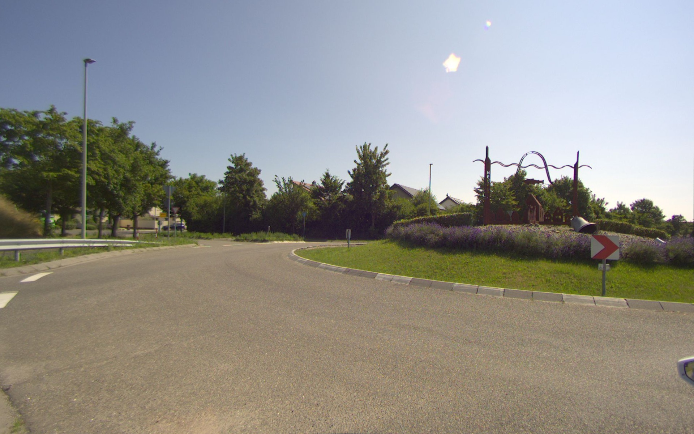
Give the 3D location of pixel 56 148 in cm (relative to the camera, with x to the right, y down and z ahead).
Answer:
(-1793, -416, 2176)

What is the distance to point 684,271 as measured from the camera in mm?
9154

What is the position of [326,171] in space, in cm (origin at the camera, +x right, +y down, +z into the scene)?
(-283, -552, 4292)

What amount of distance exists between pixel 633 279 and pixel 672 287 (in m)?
0.70

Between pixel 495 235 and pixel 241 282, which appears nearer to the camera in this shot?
pixel 241 282

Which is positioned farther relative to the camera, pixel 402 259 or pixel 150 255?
pixel 150 255

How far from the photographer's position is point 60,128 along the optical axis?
19.7m

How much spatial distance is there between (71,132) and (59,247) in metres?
11.1

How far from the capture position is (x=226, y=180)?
48.9 metres

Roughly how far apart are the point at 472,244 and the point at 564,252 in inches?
103

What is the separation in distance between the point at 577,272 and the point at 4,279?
1382 cm

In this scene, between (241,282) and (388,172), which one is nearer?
(241,282)

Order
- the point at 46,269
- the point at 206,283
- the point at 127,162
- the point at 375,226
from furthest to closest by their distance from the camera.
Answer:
the point at 375,226, the point at 127,162, the point at 46,269, the point at 206,283

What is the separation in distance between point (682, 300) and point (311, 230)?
4002 cm

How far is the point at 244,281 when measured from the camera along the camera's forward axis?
8151 mm

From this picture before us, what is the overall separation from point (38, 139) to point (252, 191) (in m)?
27.6

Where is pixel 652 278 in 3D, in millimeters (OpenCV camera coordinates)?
(7402, 1382, 8692)

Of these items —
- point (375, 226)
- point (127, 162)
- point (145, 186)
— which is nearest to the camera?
point (127, 162)

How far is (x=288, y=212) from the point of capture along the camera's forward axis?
45050mm

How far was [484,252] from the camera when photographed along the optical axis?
11.1m

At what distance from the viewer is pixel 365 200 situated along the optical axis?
132 feet

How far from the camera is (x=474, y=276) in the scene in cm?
941

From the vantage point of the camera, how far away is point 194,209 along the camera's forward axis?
54414 mm
